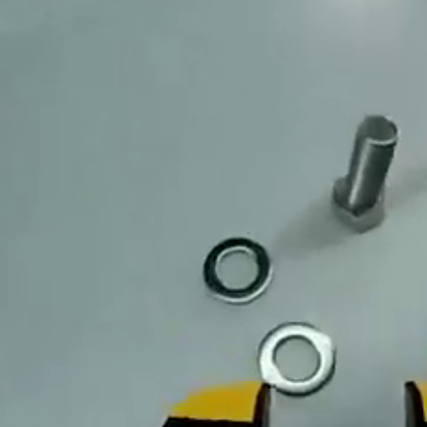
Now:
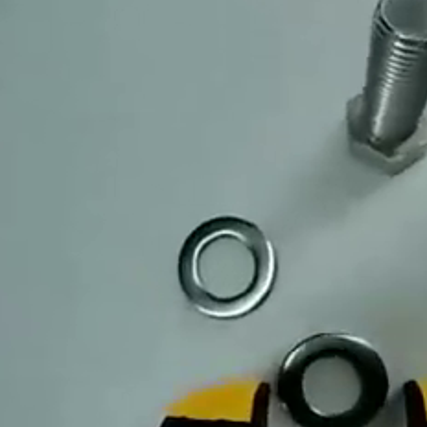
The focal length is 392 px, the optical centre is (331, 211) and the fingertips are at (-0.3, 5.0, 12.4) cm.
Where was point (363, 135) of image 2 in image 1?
[342, 202]
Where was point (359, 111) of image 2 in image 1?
[342, 187]
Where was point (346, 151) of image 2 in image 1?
[330, 210]
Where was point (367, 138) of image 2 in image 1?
[344, 205]
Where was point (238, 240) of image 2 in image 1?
[249, 254]
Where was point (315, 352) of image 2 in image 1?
[288, 335]
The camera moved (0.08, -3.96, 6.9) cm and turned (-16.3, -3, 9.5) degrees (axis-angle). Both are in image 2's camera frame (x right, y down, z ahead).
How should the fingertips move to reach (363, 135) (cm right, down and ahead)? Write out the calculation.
Match in image 1: (342, 202)
Lens distortion: small
Without the rotation = (342, 202) rotated by (16.3, 3, -9.5) degrees = (352, 83)
Parallax in y = 83 - 135 = -52 px
Pixels from centre = 83 - 211 = -128 px
Depth = (focal length × move down - pixels from centre × move ahead) / parallax = (392 × (-3.96) - (-128) × 6.9) / (-52) = (-1552.32 - (-883.2)) / (-52) = -669.12 / (-52) = 12.9 cm
Right of the camera = (x - centre x) × depth / focal length = (363 - 331) × 12.9 / 392 = 1.1 cm
Down from the camera = (y - centre y) × depth / focal length = (135 - 211) × 12.9 / 392 = -2.5 cm
Offset = (right, down, depth) - fingertips = (1.1, -2.5, 12.9) - (-0.3, 5.0, 12.4) = (1.4, -7.5, 0.5) cm
Between the fingers? no
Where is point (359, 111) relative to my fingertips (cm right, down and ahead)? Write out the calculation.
Match in image 1: (342, 187)
Lens distortion: small
Without the rotation = (342, 187) rotated by (16.3, 3, -9.5) degrees = (350, 67)
Parallax in y = 67 - 111 = -44 px
Pixels from centre = 67 - 211 = -144 px
Depth = (focal length × move down - pixels from centre × move ahead) / parallax = (392 × (-3.96) - (-144) × 6.9) / (-44) = (-1552.32 - (-993.6)) / (-44) = -558.72 / (-44) = 12.7 cm
Right of the camera = (x - centre x) × depth / focal length = (359 - 331) × 12.7 / 392 = 0.9 cm
Down from the camera = (y - centre y) × depth / focal length = (111 - 211) × 12.7 / 392 = -3.2 cm
Offset = (right, down, depth) - fingertips = (0.9, -3.2, 12.7) - (-0.3, 5.0, 12.4) = (1.2, -8.2, 0.3) cm
Between the fingers? no
